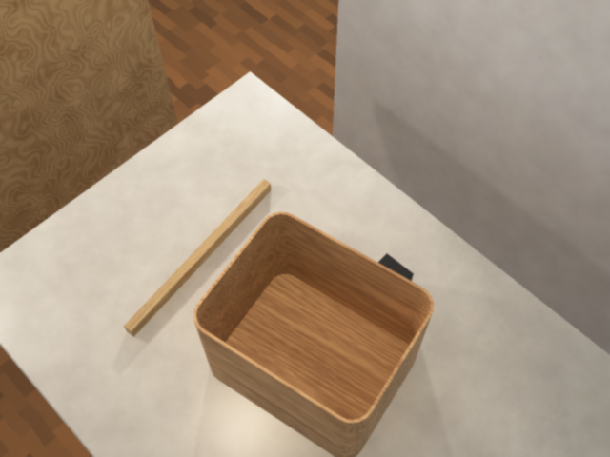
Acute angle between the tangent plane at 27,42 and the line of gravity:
0 deg
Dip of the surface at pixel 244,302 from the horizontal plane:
90 deg
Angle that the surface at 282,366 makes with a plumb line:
90 deg
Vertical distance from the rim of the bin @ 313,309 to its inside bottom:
161 millimetres
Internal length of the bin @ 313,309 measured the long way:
222 millimetres
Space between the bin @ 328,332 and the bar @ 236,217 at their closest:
93 millimetres
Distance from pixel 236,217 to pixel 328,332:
215 millimetres
